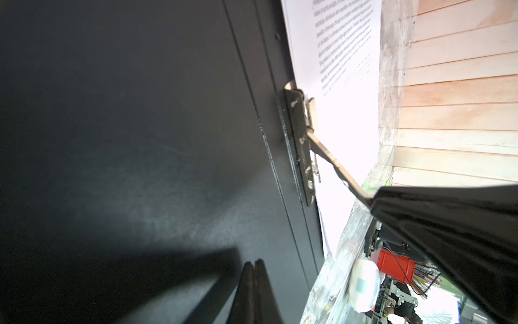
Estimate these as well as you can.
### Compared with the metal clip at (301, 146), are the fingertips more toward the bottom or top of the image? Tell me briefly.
The fingertips are nearer the bottom of the image than the metal clip at (301, 146).

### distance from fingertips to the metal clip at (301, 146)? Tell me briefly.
7.3 centimeters, roughly.

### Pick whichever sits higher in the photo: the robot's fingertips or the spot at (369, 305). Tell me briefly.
The robot's fingertips are higher in the photo.

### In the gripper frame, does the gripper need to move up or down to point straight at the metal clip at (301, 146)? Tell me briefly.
Move the gripper up.

